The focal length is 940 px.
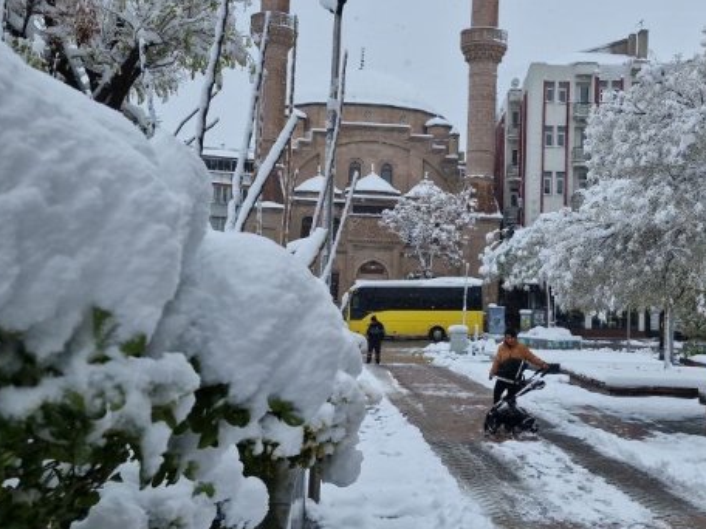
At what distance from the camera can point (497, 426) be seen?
1381 centimetres

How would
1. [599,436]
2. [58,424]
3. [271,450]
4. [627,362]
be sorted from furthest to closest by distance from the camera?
[627,362], [599,436], [271,450], [58,424]

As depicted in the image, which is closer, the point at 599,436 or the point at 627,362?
the point at 599,436

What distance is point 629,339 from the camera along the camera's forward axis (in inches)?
1907

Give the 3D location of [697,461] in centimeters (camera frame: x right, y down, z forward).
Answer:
(410, 236, 1092)

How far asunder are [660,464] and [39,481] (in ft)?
31.2

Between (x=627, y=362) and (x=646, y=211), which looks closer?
(x=646, y=211)

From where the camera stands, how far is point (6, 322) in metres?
2.07

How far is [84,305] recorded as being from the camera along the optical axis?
87.6 inches

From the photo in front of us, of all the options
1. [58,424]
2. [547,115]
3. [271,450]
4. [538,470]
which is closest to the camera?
[58,424]

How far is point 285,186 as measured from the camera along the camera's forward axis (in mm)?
9605

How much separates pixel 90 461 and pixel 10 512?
8.3 inches

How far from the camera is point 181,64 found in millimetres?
11238

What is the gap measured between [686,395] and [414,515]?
1367 cm

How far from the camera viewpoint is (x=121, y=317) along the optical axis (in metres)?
2.29

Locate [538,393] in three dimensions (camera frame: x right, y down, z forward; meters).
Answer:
(4.14, 2.89, 20.78)

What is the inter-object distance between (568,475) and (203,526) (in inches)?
303

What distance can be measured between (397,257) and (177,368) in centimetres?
5709

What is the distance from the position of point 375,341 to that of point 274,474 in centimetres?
2569

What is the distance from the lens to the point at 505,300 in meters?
57.5

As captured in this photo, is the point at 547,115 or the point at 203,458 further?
the point at 547,115

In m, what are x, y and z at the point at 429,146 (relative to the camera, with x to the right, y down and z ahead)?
(5.40, -8.31, 65.26)

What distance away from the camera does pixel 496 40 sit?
58911mm
